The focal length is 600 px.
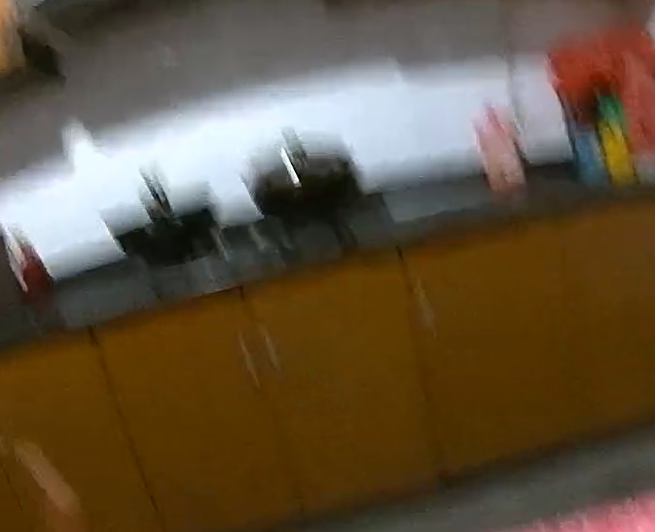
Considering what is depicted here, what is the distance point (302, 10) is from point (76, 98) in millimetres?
780

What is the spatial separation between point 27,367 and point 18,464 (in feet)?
0.900

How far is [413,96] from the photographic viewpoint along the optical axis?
1.933m

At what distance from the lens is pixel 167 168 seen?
1.876m

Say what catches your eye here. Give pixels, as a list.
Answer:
- chopstick (55, 504)

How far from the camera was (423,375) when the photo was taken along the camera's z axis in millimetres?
1447

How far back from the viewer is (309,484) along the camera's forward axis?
145.3cm

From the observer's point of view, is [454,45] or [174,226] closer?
[174,226]

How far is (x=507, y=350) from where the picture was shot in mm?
1465

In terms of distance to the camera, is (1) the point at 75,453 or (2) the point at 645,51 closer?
(1) the point at 75,453

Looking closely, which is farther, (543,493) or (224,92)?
(224,92)

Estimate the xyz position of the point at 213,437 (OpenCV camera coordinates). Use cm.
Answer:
(-28.2, 41.3, 140.8)

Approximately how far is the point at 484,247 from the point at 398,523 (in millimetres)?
759

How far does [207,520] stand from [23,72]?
1.388m

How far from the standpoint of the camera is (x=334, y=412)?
143.5cm

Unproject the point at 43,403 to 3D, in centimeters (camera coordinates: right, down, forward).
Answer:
(-71.1, 30.9, 134.4)

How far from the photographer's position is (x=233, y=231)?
6.015 ft

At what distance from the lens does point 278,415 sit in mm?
1419
